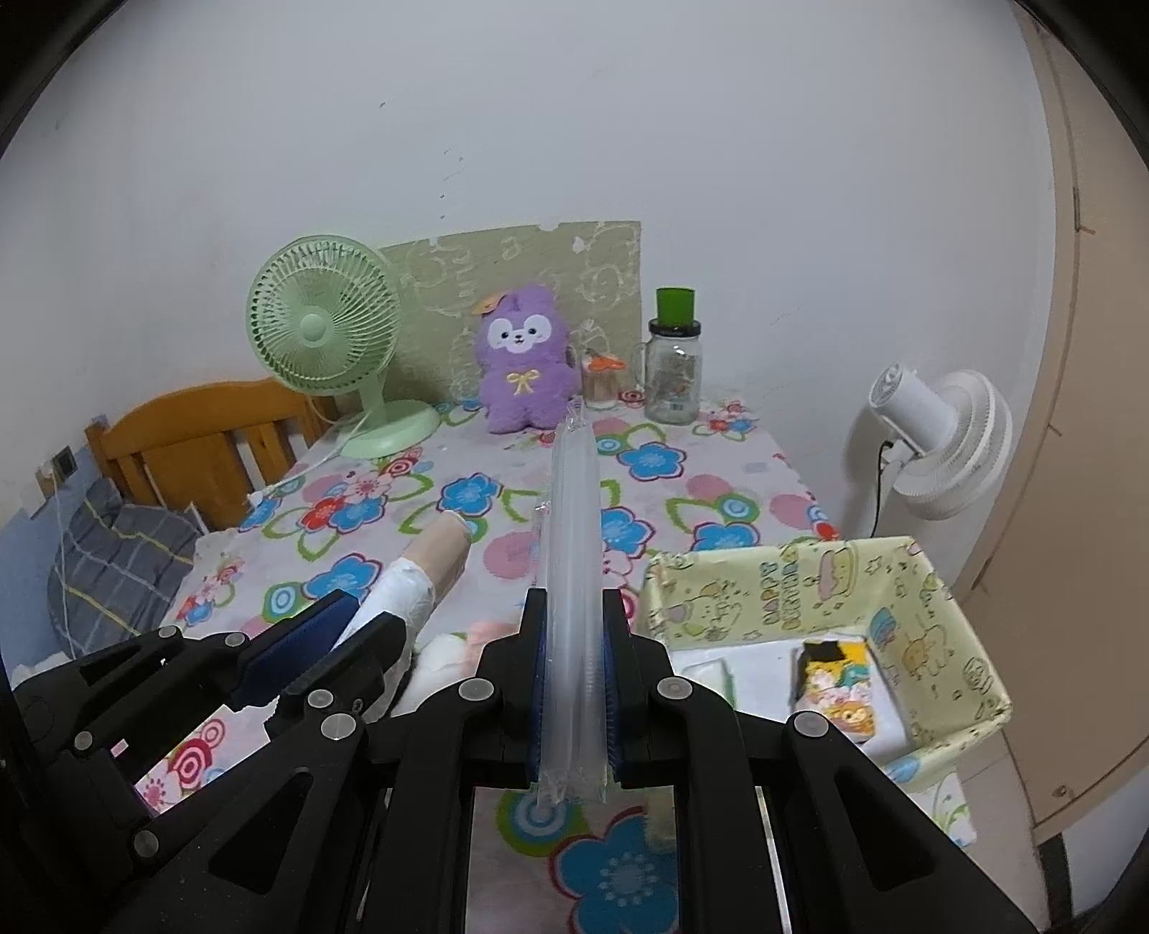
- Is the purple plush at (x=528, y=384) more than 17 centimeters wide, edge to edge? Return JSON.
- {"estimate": false}
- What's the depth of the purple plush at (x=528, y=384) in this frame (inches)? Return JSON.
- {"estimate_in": 23.0}
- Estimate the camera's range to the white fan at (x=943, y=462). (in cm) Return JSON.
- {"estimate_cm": 53.2}
